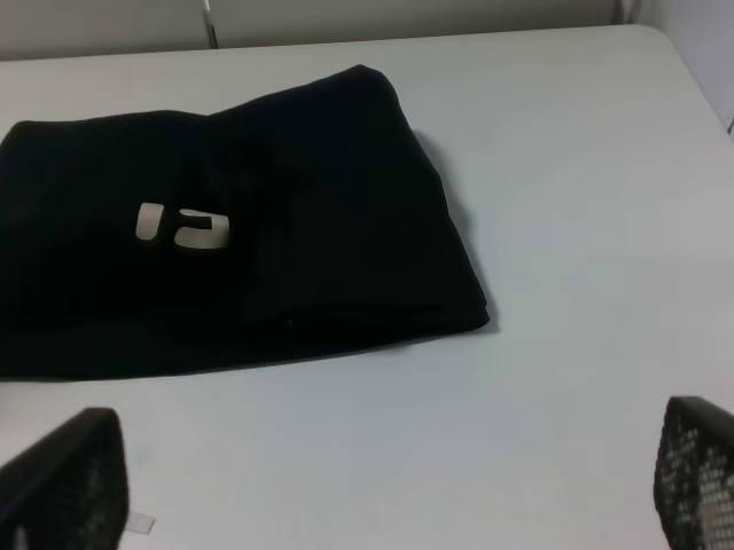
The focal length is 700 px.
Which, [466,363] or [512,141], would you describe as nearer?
[466,363]

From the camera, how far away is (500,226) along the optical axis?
51.5 centimetres

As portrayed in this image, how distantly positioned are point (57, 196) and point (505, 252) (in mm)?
333

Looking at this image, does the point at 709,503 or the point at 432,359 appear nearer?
the point at 709,503

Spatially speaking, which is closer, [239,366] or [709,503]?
[709,503]

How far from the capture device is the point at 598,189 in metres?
0.538

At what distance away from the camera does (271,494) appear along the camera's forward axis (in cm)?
38.7

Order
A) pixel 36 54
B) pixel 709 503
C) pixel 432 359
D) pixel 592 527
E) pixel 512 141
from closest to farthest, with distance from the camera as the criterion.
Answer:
pixel 709 503, pixel 592 527, pixel 432 359, pixel 512 141, pixel 36 54

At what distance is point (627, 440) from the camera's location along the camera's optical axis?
15.77 inches

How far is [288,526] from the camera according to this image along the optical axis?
375 millimetres

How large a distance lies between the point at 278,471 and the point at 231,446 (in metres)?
0.033

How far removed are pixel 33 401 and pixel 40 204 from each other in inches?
6.45

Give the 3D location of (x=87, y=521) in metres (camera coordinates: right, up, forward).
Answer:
(-0.039, -0.034, 0.098)

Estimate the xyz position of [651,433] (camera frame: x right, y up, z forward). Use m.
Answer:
(0.161, -0.090, 0.403)

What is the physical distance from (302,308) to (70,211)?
19.3 centimetres

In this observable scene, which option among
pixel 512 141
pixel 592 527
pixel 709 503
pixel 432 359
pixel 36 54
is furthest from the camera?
pixel 36 54

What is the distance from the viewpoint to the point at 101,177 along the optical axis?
53.7 cm

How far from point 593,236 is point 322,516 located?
275 millimetres

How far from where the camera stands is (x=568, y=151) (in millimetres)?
568

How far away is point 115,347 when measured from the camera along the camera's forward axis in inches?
17.67

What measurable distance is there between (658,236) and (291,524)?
1.057 feet

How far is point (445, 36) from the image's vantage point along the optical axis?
0.686 meters

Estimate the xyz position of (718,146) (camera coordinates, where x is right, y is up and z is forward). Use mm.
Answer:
(280, 104, 567)
